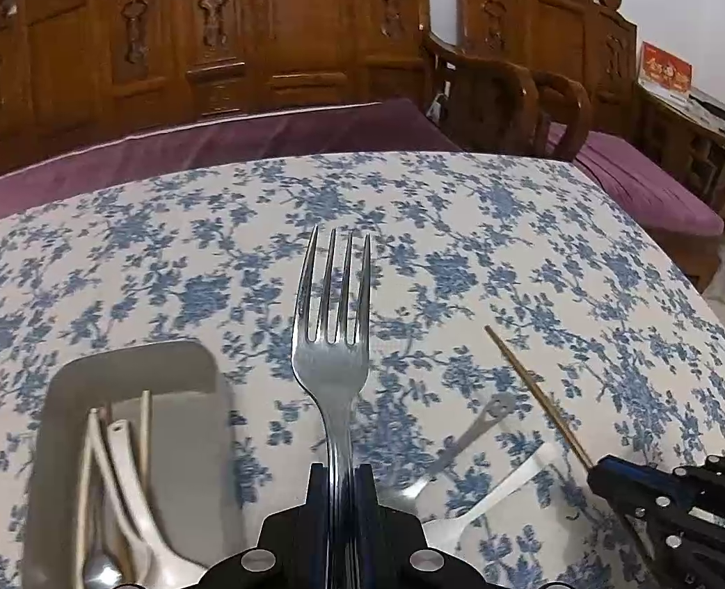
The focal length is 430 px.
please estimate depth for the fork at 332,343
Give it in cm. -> 14.4 centimeters
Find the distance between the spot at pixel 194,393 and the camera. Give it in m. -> 0.283 meters
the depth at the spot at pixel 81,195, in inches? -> 20.6 inches
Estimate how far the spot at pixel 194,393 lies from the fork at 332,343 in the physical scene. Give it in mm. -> 185 millimeters
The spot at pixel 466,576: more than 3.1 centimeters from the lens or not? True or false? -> True
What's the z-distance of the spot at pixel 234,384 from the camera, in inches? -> 11.7 inches
